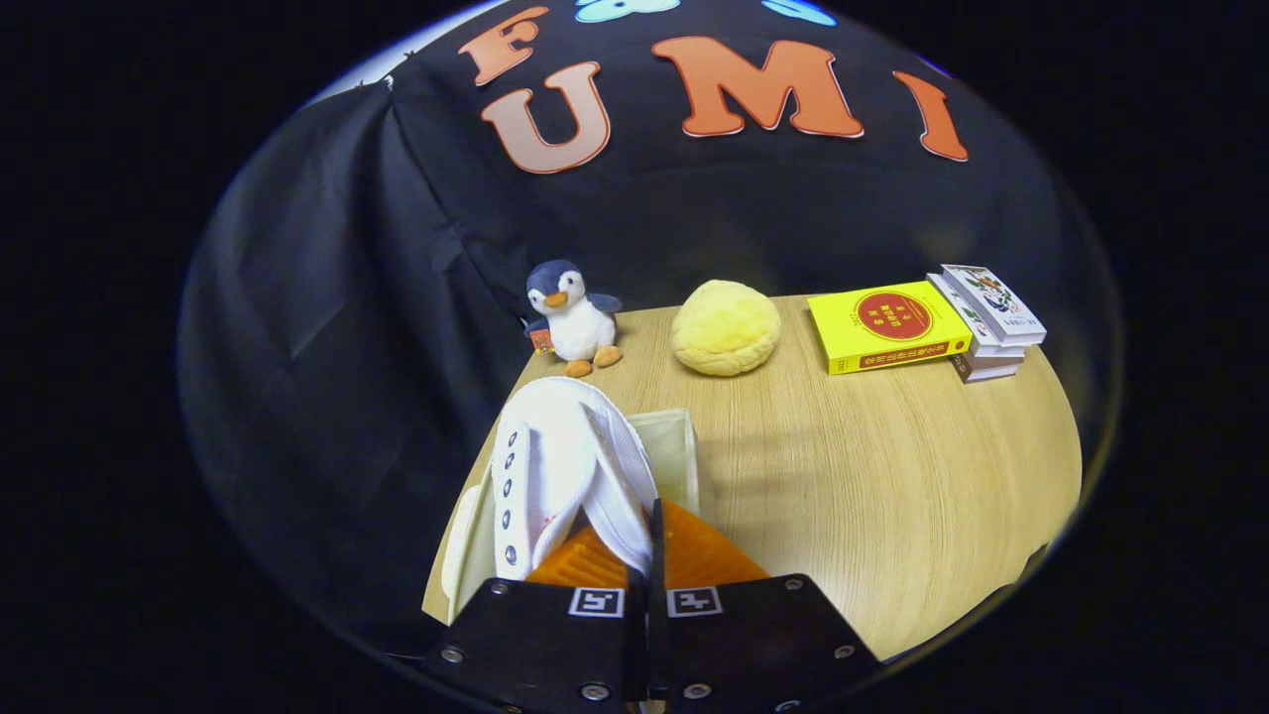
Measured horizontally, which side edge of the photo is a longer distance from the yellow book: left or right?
left

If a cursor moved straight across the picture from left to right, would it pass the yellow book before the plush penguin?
no

